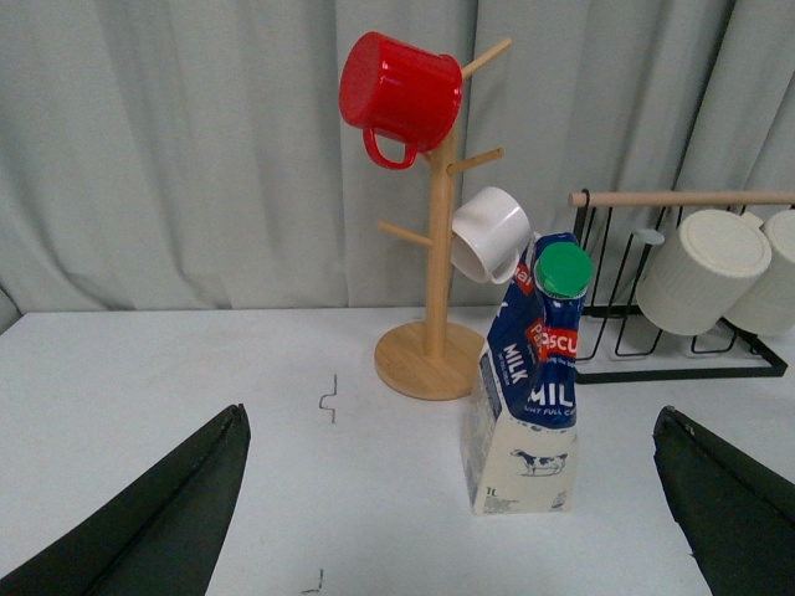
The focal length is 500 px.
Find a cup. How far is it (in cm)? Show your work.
Location: (399, 87)
Opposite edges: (376, 163), (415, 47)
Apparent size = √((415 - 376)² + (163 - 47)²) = 122 px
Actual size ≈ 8.2 cm
Depth = focal length × actual size / apparent size = 500 × 8.2 / 122 = 33.6 cm
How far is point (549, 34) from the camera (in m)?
0.430
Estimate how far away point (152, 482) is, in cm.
7.5
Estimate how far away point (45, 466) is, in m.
0.409
